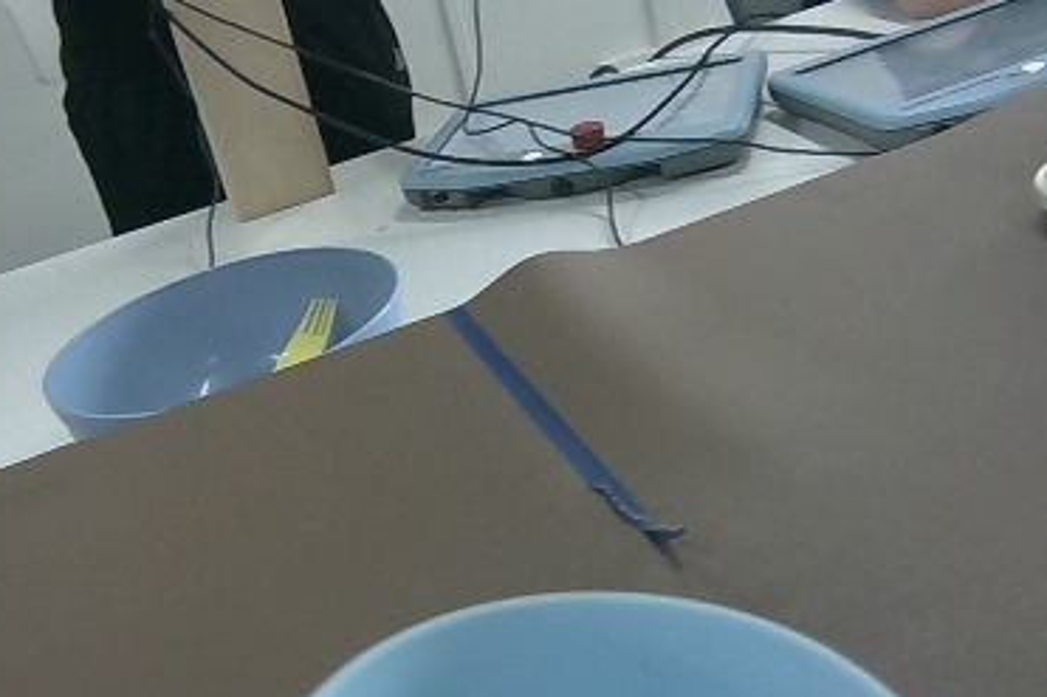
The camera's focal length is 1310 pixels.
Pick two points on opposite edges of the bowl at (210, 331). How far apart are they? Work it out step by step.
Actual size ≈ 19.8 cm
Opposite edges: (42, 390), (394, 267)
Size in pixels = √((394 - 42)² + (390 - 267)²) = 373 px
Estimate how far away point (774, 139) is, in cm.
105.0
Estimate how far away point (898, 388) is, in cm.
47.8
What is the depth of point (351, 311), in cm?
77.0
